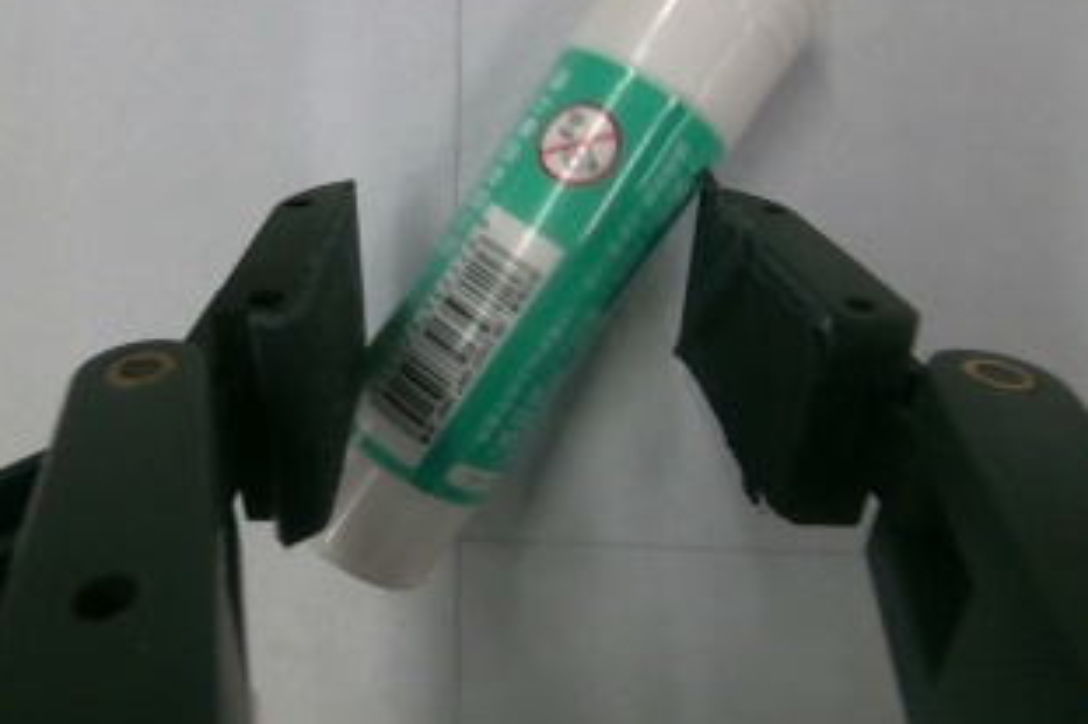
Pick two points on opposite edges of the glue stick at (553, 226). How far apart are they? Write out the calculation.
Physical size ≈ 2.2 cm
Edge pixels: (484, 180), (629, 278)
Apparent size = sqrt((629 - 484)^2 + (278 - 180)^2) = 175 px
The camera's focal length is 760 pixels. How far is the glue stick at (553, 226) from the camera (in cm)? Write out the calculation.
Distance = focal length * physical size / apparent size = 760 * 2.2 / 175 = 9.6 cm
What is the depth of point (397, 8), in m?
0.12
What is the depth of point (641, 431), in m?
0.11
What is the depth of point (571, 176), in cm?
8.9
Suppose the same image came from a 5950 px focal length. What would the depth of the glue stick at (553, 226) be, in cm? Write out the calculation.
Distance = focal length * physical size / apparent size = 5950 * 2.2 / 175 = 74.8 cm
